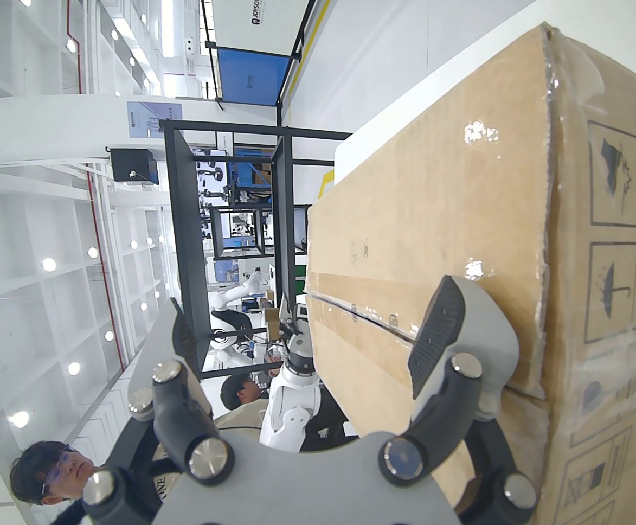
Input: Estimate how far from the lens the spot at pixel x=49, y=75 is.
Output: approx. 2903 mm
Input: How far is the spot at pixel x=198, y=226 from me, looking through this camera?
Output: approx. 907 mm
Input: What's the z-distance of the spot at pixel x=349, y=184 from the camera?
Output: approx. 220 mm
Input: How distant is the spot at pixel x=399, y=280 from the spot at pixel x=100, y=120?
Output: approx. 3849 mm
